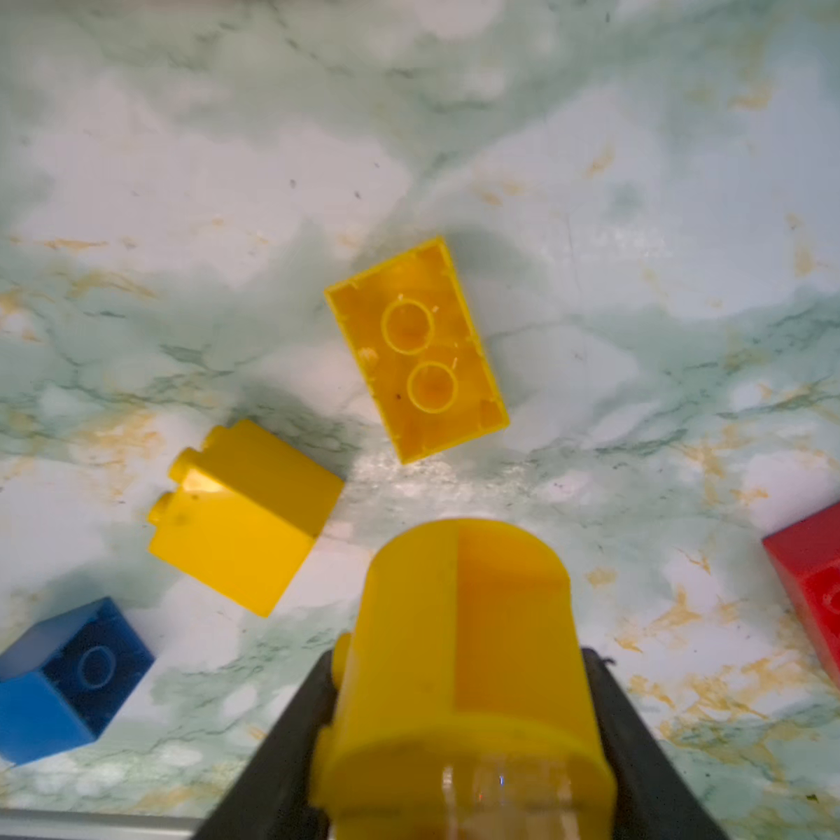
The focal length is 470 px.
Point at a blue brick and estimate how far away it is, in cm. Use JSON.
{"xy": [47, 695], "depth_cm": 15.1}
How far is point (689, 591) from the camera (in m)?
0.165
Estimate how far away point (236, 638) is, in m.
0.181
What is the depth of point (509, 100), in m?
0.120
